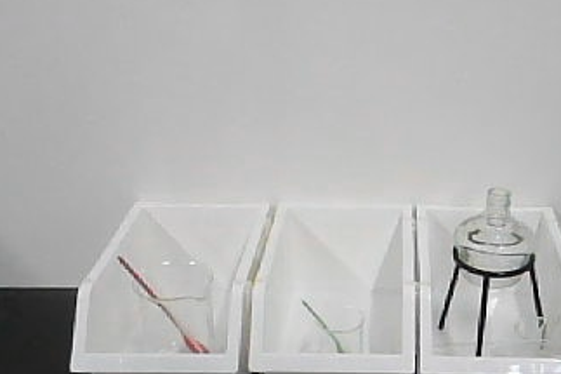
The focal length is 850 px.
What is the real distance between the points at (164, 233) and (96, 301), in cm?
17.2
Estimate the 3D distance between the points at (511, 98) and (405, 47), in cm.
12.6
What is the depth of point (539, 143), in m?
0.936
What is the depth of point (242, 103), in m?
0.924
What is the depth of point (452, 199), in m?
0.963
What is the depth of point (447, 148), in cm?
94.2
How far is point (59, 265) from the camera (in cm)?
101.6
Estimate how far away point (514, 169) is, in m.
0.947
